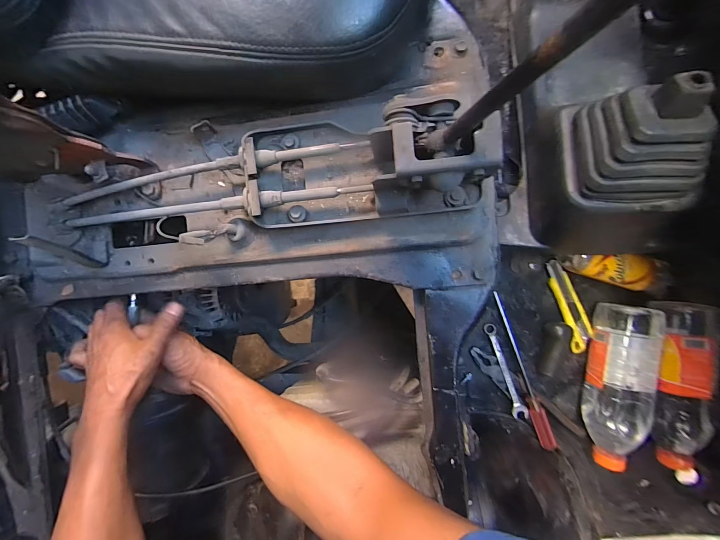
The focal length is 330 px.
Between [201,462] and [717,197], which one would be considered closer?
[717,197]

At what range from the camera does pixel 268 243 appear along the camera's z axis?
362mm

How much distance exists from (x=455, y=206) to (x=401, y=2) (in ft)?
0.586

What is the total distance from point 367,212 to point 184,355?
0.280m

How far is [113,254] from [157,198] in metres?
0.085

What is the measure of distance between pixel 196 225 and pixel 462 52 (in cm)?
33.6

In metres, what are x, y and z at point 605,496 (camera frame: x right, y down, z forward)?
(0.408, 0.375, 0.548)

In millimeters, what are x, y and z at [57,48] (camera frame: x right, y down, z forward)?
(-283, -207, 309)

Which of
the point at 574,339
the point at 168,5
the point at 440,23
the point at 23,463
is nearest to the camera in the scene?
the point at 168,5

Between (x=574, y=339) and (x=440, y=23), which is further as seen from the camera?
(x=574, y=339)

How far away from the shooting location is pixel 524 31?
0.478 m

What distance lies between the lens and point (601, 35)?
0.431 meters

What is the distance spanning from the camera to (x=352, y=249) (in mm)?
351

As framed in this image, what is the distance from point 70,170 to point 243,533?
50.6 centimetres

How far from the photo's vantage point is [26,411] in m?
0.408

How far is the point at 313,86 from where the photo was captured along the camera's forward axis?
33.6 centimetres

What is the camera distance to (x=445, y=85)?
1.092 ft

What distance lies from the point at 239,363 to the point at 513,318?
39.16 inches

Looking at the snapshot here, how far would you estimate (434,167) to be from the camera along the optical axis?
247 millimetres

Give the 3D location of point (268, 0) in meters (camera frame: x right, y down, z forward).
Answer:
(-0.074, -0.217, 0.266)

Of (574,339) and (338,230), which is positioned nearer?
(338,230)

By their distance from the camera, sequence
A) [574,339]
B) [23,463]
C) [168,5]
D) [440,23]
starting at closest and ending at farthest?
[168,5]
[440,23]
[23,463]
[574,339]

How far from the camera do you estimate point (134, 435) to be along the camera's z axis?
47.2cm
